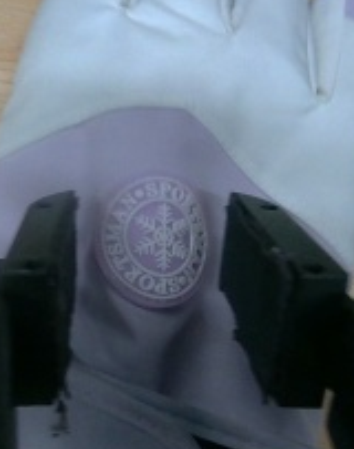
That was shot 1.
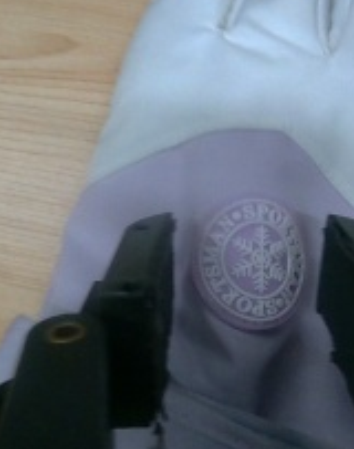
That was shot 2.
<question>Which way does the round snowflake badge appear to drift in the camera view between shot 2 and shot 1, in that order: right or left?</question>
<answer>Left.</answer>
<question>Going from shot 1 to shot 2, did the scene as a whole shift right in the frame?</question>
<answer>Yes.</answer>
